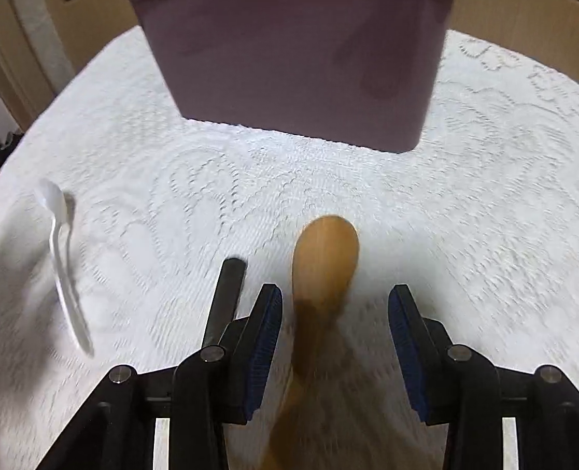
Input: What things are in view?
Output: A wooden spoon, a white spoon, a black stick and a dark purple container are on a white patterned surface, with black gripper fingers in front.
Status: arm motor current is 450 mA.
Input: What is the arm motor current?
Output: The arm motor current is 450 mA.
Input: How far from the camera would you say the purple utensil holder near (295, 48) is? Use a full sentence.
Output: In camera coordinates, the purple utensil holder near (295, 48) has a depth of 5.3 inches.
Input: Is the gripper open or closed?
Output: It is open.
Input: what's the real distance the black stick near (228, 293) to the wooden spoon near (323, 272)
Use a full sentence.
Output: Measured in 3D, the distance from the black stick near (228, 293) to the wooden spoon near (323, 272) is 1.8 inches.
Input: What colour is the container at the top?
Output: Dark purple.
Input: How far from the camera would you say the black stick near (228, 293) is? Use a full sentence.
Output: Along the camera's viewing axis, the black stick near (228, 293) is 5.7 inches out.
